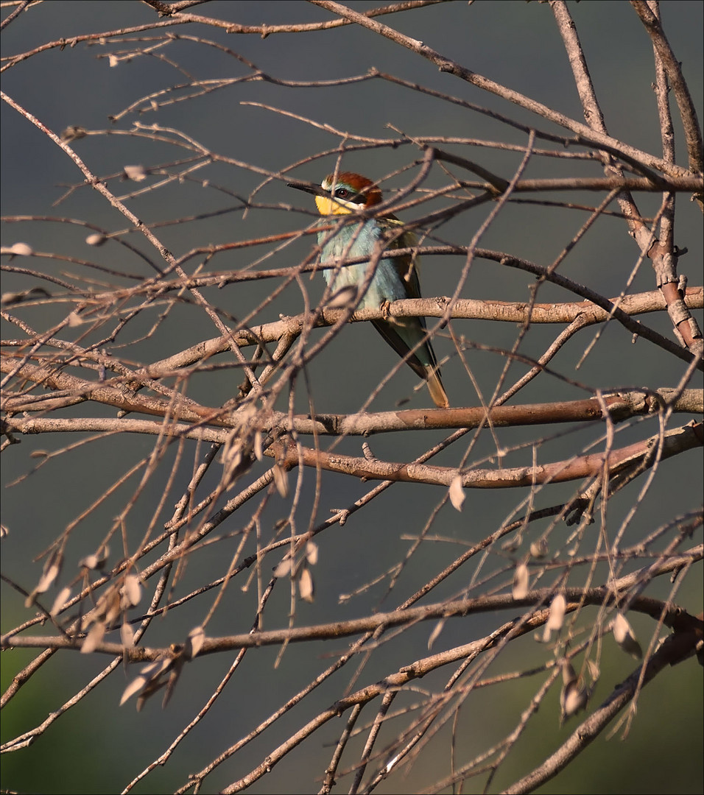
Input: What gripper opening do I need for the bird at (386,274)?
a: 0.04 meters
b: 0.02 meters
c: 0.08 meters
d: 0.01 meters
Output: c
